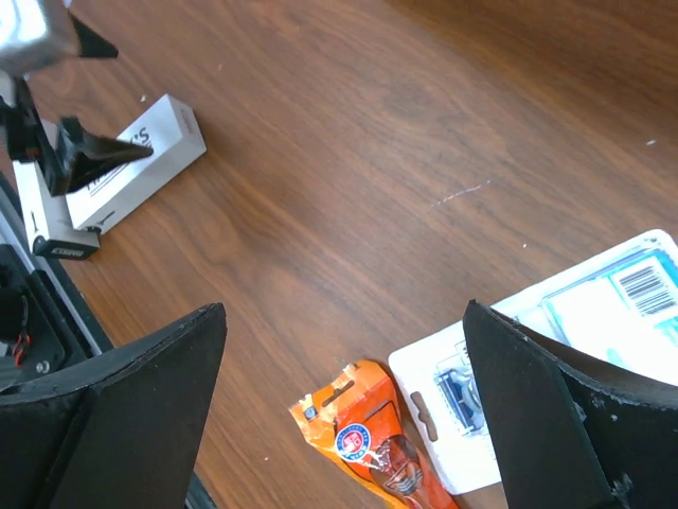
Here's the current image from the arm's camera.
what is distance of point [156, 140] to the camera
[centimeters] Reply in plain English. Approximately 39.7 centimeters.
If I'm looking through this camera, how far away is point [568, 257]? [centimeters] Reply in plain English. Approximately 27.3 centimeters.
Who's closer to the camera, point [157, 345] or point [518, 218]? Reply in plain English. The closer one is point [157, 345].
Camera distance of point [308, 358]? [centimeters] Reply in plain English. Roughly 34.4 centimeters.
